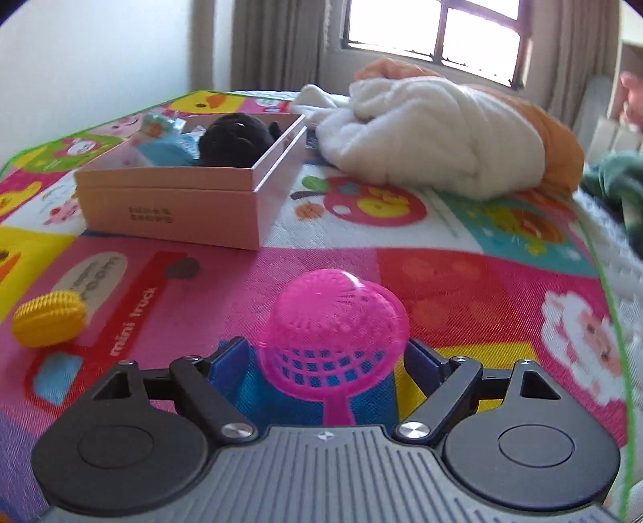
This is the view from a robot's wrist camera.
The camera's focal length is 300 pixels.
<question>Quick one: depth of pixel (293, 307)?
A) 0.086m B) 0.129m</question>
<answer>B)</answer>
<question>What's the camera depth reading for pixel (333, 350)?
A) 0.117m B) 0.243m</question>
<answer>A)</answer>
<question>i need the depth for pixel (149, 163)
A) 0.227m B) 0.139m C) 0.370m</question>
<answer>A)</answer>
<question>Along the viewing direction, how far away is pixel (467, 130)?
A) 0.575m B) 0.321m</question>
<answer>B)</answer>
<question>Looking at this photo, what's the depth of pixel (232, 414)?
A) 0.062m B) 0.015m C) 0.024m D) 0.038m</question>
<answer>A)</answer>
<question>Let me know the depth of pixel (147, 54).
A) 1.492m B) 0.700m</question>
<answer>B)</answer>
